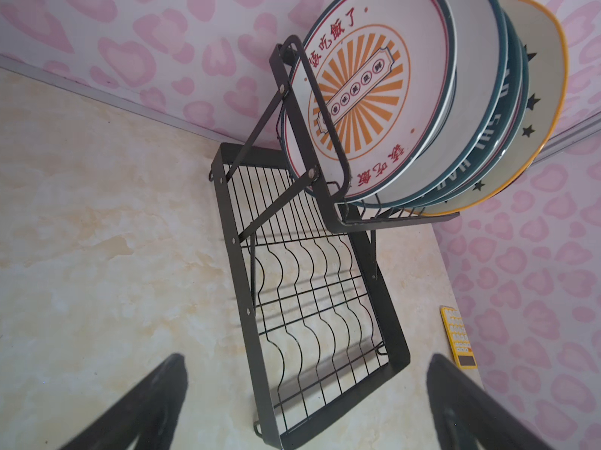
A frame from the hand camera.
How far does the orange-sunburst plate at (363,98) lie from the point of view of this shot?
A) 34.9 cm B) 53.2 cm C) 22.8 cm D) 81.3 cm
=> C)
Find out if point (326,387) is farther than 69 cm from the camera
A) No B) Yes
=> A)
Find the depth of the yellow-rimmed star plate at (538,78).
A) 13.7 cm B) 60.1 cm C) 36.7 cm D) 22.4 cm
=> D)
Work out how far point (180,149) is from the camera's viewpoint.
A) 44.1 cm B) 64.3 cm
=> A)
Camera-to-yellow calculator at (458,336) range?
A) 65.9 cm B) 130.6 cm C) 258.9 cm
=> A)
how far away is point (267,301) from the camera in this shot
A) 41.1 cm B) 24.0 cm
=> A)
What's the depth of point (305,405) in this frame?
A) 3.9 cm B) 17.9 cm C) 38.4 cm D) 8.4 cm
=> C)
